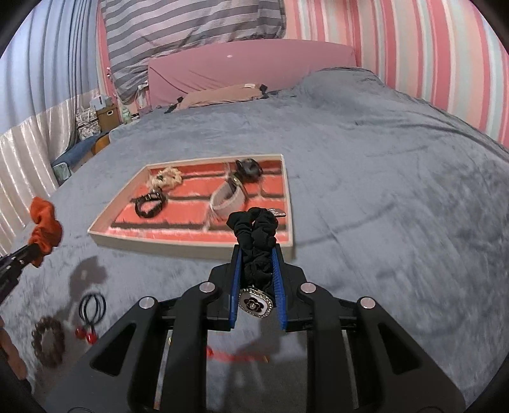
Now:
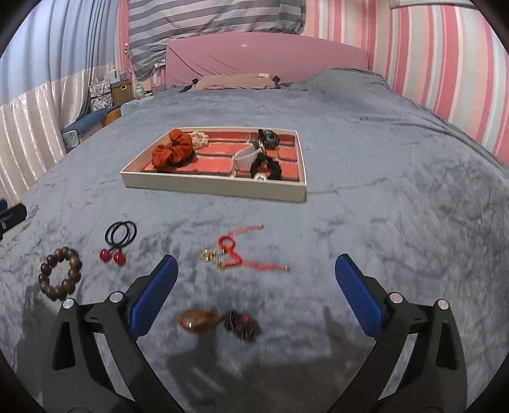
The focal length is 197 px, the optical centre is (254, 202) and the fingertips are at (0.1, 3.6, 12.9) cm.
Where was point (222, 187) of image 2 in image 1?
[189, 252]
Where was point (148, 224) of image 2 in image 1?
[116, 297]
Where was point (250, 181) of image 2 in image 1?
[220, 245]
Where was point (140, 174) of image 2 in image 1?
[104, 235]
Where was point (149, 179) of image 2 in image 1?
[115, 240]
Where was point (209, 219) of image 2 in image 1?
[177, 294]
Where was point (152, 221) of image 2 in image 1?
[120, 294]
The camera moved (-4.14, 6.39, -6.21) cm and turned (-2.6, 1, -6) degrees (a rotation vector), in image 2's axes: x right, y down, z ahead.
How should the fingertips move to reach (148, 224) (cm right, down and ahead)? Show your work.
Match in image 1: (116, 297)
Lens distortion: too large to triangulate
Depth ~ 24.7 cm
Right of the camera ~ -14.9 cm
Down from the camera ~ 3.1 cm
Offset = (right, down, depth) - fingertips = (-14.9, 3.1, 24.7) - (0.1, 3.6, 12.9) = (-15.0, -0.5, 11.8) cm
Is that point where the fingertips would close? no
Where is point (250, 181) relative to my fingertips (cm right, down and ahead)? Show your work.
Match in image 1: (220, 245)
Lens distortion: small
Without the rotation = (220, 245) rotated by (2.6, -1, 6) degrees = (213, 232)
Disparity in y = 232 - 181 = 51 px
Pixels from centre = 232 - 202 = 30 px
Depth = (focal length * move down - pixels from centre * move ahead) / disparity = (197 * 6.39 - 30 * (-6.21)) / 51 = (1258.83 - (-186.3)) / 51 = 1445.13 / 51 = 28.3 cm
Right of the camera = (x - centre x) * depth / focal length = (250 - 254) * 28.3 / 197 = -0.6 cm
Down from the camera = (y - centre y) * depth / focal length = (181 - 202) * 28.3 / 197 = -3.0 cm
Offset = (right, down, depth) - fingertips = (-0.6, -3.0, 28.3) - (0.1, 3.6, 12.9) = (-0.7, -6.6, 15.4) cm
Is that point where the fingertips would close? no
